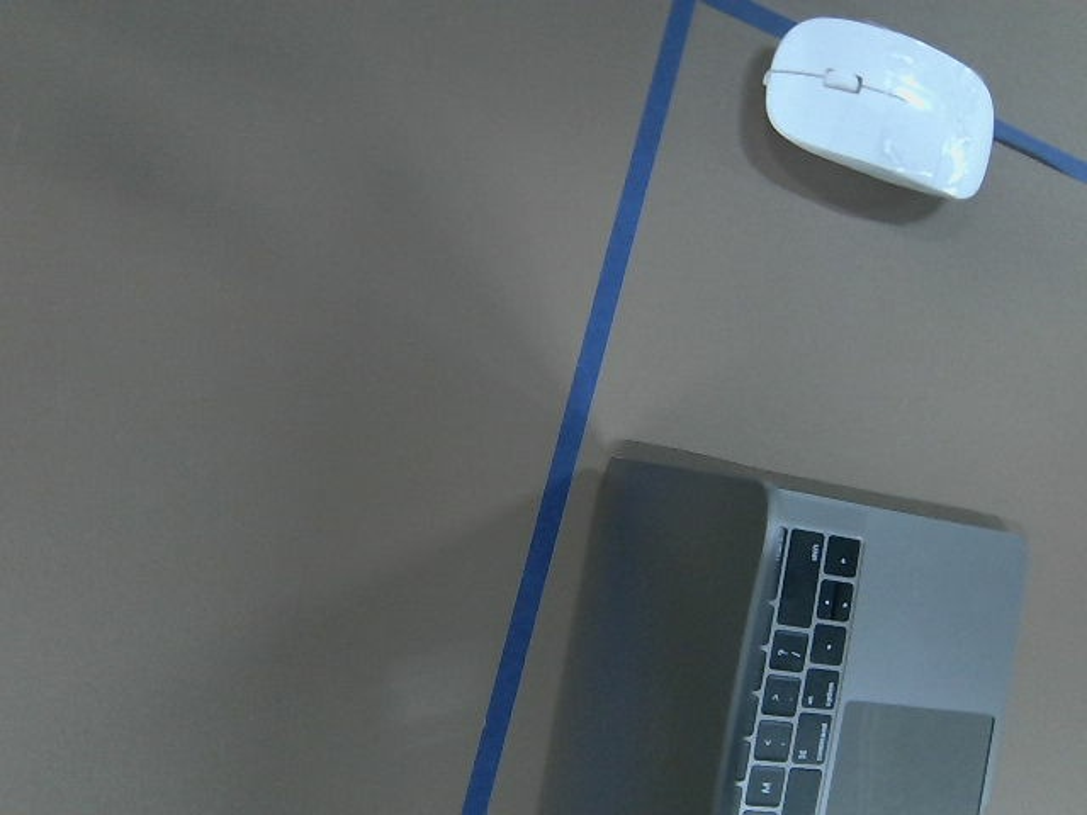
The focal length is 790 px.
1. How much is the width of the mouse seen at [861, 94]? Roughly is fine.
Approximately 58 mm.
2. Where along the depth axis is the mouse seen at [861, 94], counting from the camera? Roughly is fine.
Approximately 323 mm.
